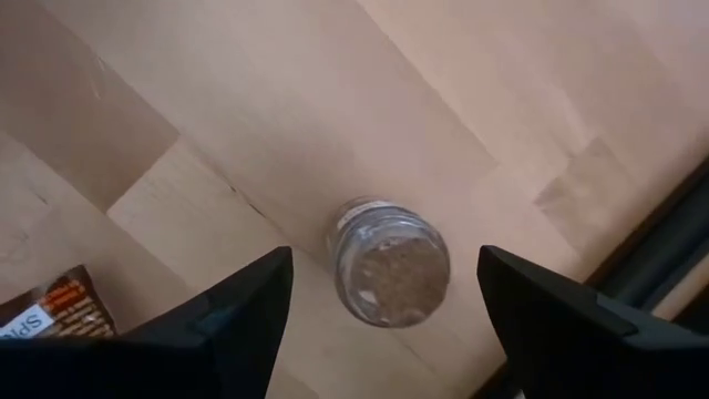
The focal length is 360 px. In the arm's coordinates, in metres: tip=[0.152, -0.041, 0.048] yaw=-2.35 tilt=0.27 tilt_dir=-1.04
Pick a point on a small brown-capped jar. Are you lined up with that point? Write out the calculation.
Small brown-capped jar: pixel (390, 275)
Where the gripper would land: (385, 253)
Offset right in the picture ~ 0.001 m
Offset up in the picture ~ -0.007 m
Picture right, in the arm's axes = (cos(yaw), sin(yaw)) = (cos(-2.35), sin(-2.35)) = (-0.703, -0.711)
Picture up, in the arm's axes = (-sin(yaw), cos(yaw)) = (0.711, -0.703)
Move = offset right * picture right + offset up * picture up = 0.001 * (-0.703, -0.711) + (-0.007) * (0.711, -0.703) = (-0.006, 0.004) m
New position = tip + move = (0.152, -0.041) + (-0.006, 0.004) = (0.146, -0.037) m
Distance to move = sqrt((-0.006)**2 + 0.004**2) = 0.007 m
Lined up (within 0.02 m)? 0.007 < 0.02, so yes
